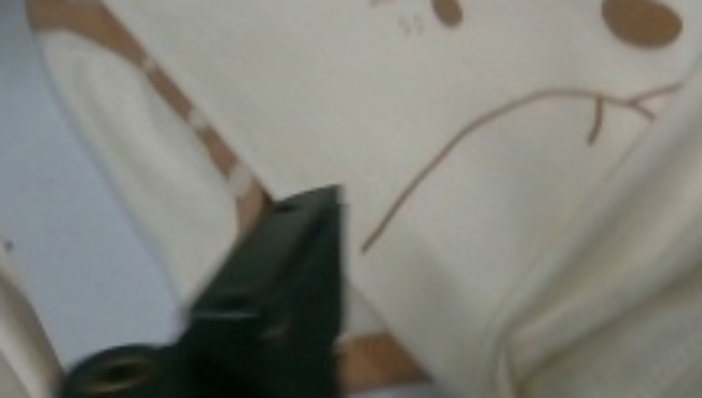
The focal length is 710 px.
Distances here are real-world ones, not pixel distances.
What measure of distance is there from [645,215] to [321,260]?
87 mm

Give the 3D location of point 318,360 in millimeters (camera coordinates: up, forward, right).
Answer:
(-19, 86, -4)

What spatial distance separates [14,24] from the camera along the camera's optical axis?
0.807 ft

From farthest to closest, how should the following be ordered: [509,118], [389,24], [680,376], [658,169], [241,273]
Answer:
[389,24] > [509,118] > [658,169] > [680,376] > [241,273]

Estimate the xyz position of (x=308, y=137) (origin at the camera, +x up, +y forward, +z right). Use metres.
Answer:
(0.016, 0.183, -0.010)

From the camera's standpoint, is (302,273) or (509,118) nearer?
(302,273)

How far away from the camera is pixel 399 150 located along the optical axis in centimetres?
17.3

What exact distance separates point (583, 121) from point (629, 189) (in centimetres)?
2.3

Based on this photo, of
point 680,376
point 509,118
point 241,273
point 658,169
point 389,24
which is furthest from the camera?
point 389,24

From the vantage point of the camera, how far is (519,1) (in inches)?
7.45

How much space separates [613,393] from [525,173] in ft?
0.178

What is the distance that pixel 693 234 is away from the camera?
0.451 feet

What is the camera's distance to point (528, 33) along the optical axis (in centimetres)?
18.2

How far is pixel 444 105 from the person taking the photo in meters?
0.177

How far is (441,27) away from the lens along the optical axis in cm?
19.2

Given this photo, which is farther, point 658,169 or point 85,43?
point 85,43

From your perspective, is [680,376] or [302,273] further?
[680,376]

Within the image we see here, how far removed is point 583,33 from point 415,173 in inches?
2.31

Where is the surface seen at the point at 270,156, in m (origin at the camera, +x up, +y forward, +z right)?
(0.011, 0.183, -0.019)

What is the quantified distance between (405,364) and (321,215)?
0.059m

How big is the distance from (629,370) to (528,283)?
2.6cm

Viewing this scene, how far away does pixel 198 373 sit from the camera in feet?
0.239

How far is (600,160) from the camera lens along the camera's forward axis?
15.4 cm
